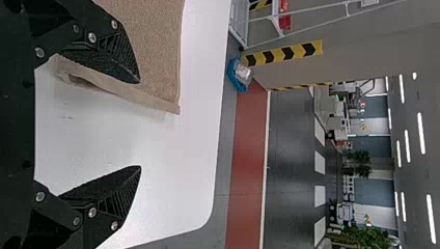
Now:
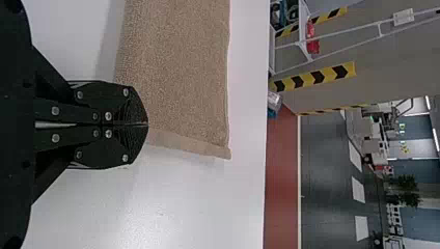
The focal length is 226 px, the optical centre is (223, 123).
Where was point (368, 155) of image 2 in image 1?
[332, 131]
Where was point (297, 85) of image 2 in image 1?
[268, 60]
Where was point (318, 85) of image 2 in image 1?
[287, 61]
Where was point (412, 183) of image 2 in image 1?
[366, 157]
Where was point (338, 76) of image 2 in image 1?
[307, 53]
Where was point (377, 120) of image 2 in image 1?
[341, 99]
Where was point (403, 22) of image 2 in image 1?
[369, 3]
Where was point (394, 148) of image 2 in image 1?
[355, 126]
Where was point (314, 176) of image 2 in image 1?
[281, 150]
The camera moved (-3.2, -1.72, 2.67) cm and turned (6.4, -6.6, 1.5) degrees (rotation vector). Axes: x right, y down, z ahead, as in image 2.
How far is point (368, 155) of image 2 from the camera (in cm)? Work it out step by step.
In image 1: (332, 131)
Lens distortion: small
With the camera's turn undone = (332, 131) rotated by (-6.4, 6.6, -1.5) degrees = (368, 154)
Disparity in y = 154 - 155 = -1 px, too small to triangulate
Depth ≈ 771.1 cm
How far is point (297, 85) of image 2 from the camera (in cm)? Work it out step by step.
In image 1: (268, 60)
Lens distortion: small
With the camera's turn undone = (268, 60) rotated by (-6.4, 6.6, -1.5) degrees = (293, 84)
Disparity in x = 293 - 297 = -4 px, too small to triangulate
Depth ≈ 220.1 cm
